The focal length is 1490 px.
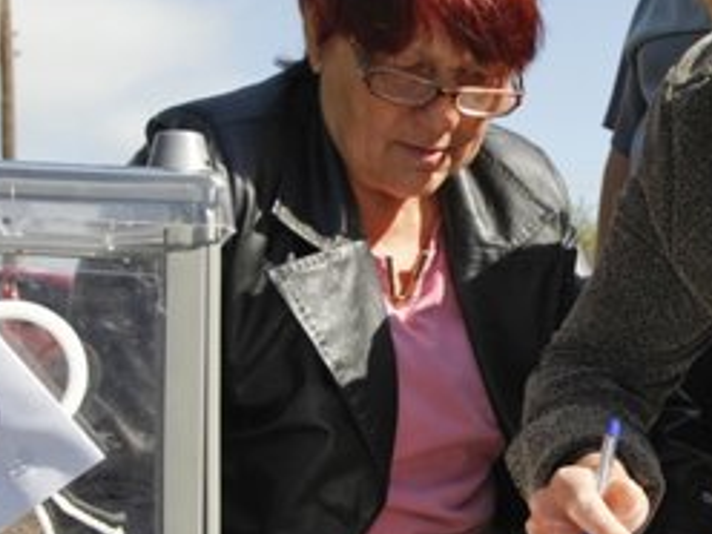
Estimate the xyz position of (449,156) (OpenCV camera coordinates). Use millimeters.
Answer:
(120, -141, 1912)

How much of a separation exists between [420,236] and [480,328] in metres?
0.16

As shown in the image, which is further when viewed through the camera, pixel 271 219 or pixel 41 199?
pixel 271 219

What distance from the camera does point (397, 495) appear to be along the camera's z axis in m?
1.84

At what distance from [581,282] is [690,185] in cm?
41

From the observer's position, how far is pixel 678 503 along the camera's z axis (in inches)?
68.2

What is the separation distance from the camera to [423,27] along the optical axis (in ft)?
5.96

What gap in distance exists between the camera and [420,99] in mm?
1850

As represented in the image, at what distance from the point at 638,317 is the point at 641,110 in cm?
136

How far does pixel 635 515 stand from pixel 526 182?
2.19 ft

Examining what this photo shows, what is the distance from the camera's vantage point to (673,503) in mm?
1730

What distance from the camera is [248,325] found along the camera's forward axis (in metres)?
1.77

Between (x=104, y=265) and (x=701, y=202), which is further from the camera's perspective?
(x=701, y=202)

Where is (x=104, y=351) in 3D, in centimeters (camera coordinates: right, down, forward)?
(-17, 6, 100)

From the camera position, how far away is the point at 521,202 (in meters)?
2.02

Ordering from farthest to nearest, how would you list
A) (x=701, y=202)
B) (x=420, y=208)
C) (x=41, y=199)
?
(x=420, y=208) → (x=701, y=202) → (x=41, y=199)

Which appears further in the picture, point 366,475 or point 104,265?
point 366,475

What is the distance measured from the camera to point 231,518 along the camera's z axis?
1784mm

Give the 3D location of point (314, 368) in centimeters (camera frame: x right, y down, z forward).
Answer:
(-5, 12, 177)

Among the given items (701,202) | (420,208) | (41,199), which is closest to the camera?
(41,199)

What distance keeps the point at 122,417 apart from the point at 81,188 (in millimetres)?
155

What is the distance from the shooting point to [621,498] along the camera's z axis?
1.49 metres

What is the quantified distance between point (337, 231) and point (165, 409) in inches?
35.0
